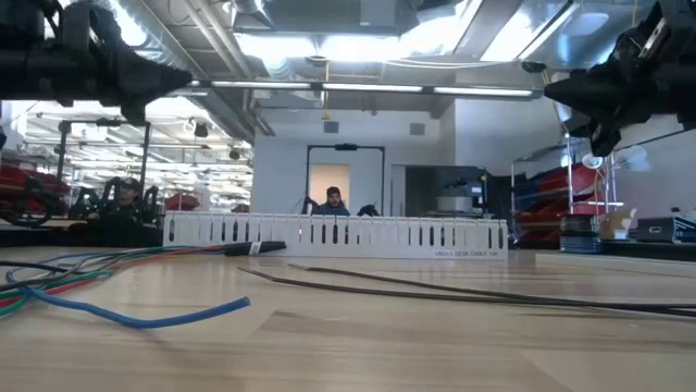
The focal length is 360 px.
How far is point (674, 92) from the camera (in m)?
0.361
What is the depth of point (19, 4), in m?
0.382
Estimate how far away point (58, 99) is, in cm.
40.4
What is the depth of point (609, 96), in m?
0.376
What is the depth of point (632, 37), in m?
0.405
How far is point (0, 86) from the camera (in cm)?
37.5
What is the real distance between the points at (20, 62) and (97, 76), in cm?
7.0
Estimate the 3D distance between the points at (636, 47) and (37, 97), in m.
0.676
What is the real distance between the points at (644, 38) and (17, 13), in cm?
68.5
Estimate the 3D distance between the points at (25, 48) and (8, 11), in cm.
4.0
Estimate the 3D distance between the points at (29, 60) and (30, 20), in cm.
5.5
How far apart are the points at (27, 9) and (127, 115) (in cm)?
14.0
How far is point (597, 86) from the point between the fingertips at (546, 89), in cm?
5.0
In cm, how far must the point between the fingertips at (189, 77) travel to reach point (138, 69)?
5.4
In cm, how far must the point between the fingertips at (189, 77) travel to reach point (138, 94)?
6.2
